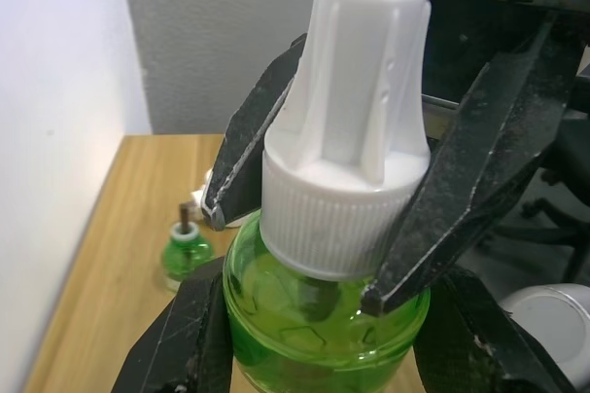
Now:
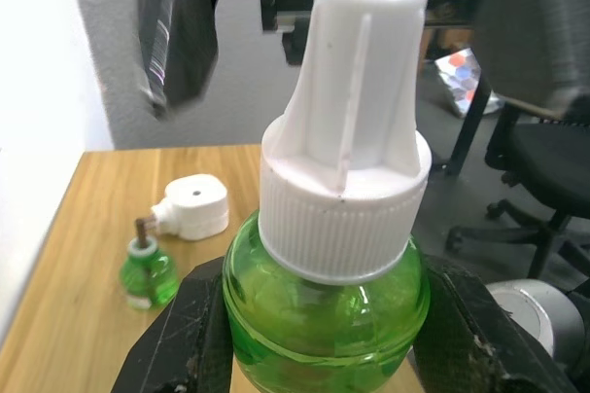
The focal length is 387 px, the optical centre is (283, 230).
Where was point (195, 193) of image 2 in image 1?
hidden
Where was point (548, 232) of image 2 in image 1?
[588, 234]
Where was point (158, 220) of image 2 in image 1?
[198, 206]
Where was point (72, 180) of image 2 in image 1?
[113, 163]
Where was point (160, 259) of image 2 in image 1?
[201, 244]
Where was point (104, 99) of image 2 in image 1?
[144, 84]
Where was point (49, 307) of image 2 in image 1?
[93, 286]
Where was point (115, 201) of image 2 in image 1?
[154, 185]
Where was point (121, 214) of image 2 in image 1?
[160, 198]
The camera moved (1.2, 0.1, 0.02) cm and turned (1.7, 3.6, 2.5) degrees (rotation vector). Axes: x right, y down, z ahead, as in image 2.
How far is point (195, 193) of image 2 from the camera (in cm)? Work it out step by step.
In image 1: hidden, so can't triangulate
Depth by eye ≈ 36.4 cm
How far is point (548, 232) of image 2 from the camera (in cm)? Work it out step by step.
In image 1: (588, 234)
Lens distortion: too large to triangulate
Depth by eye ≈ 116.2 cm
